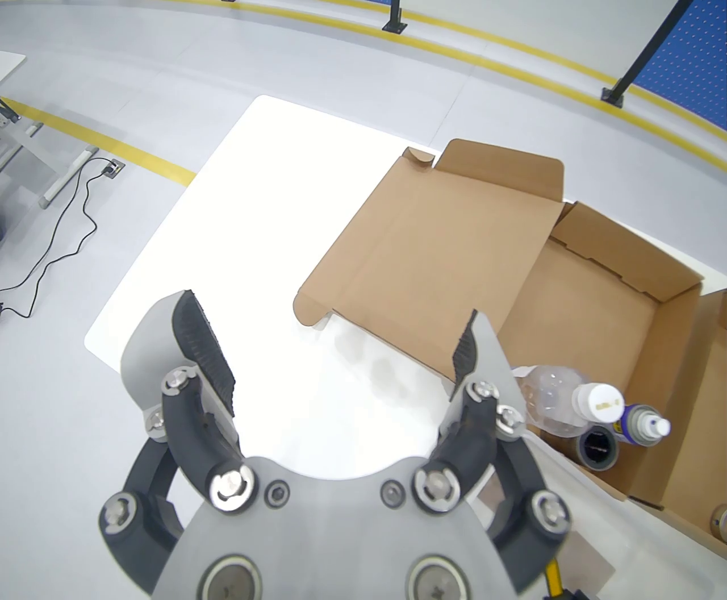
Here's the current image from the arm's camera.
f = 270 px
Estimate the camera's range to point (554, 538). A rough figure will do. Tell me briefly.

The camera is 59mm from point (554, 538).

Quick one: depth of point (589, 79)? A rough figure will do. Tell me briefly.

I'd estimate 1531mm.

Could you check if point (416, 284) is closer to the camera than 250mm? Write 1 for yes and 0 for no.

0

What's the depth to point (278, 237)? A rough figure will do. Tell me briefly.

It's 466mm away.

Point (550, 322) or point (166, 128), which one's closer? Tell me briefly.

Point (550, 322) is closer to the camera.

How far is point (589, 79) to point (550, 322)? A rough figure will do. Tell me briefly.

It's about 2207mm.

